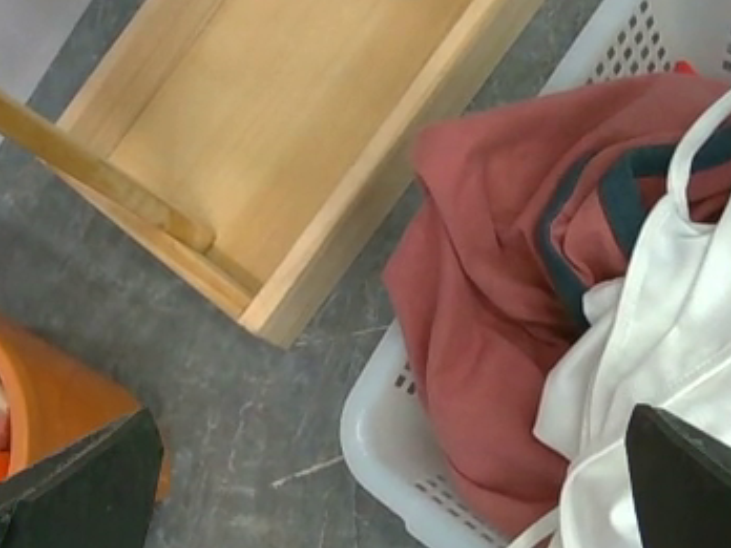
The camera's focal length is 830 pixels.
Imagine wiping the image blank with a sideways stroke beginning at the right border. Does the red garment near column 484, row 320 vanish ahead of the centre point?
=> yes
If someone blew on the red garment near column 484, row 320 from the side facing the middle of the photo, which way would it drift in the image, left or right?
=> right
